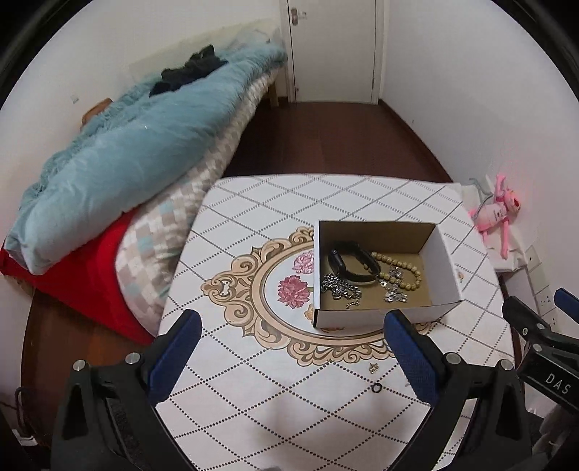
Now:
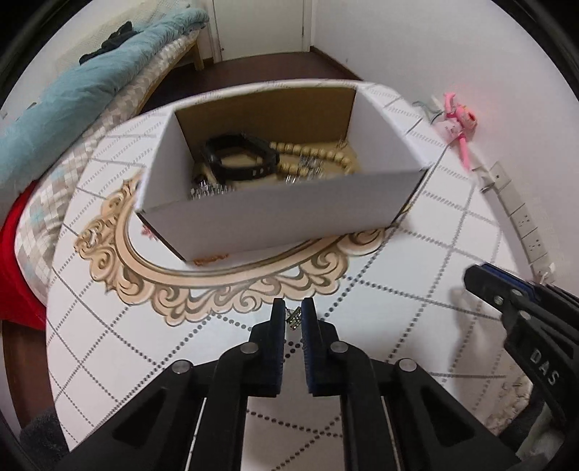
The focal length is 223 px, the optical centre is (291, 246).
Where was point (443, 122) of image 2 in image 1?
[492, 205]
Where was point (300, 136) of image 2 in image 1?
[392, 247]
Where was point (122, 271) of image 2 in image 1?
[261, 324]
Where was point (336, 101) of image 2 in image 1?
[420, 231]
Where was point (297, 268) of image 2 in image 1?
[381, 341]
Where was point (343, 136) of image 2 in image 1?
[418, 251]
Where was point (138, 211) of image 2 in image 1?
[315, 308]
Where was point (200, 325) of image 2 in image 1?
[321, 367]
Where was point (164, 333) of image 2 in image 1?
[295, 370]
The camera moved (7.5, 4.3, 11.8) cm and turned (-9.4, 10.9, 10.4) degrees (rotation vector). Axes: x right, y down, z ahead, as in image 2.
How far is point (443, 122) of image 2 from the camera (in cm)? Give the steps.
In image 1: (492, 205)
Lens distortion: too large to triangulate
Depth by eye ≈ 54.1 cm
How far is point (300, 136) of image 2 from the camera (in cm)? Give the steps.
In image 1: (392, 247)
Lens distortion: too large to triangulate
Depth by eye ≈ 20.8 cm
